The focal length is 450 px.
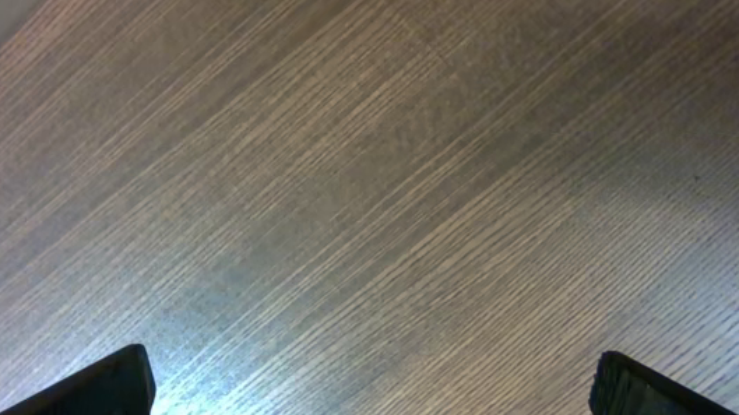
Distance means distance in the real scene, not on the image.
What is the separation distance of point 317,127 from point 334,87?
0.02 m

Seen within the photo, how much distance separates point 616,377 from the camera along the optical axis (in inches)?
3.34

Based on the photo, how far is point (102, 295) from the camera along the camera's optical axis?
0.25m

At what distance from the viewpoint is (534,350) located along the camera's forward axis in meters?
0.22

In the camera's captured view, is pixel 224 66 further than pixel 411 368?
Yes

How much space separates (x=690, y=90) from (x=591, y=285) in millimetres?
105

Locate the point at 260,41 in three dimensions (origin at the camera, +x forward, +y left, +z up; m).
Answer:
(0.245, 0.059, 0.090)

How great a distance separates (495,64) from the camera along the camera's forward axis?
0.741 feet

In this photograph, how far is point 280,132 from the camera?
0.791 ft

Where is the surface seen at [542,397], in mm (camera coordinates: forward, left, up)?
(215, -83, -91)

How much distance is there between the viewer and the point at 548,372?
8.48 inches

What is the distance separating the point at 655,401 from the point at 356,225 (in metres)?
0.17

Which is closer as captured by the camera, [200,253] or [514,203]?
[514,203]

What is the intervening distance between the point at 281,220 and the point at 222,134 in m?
0.06

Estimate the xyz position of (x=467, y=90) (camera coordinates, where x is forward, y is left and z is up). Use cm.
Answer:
(22.7, -5.0, 5.9)

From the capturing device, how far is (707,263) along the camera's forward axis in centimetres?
20.6

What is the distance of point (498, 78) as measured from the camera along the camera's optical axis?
0.23 metres

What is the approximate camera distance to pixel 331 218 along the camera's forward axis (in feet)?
0.77

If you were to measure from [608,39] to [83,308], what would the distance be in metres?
0.31

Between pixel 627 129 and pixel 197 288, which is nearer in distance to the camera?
pixel 627 129

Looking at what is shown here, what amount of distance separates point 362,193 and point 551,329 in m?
0.11
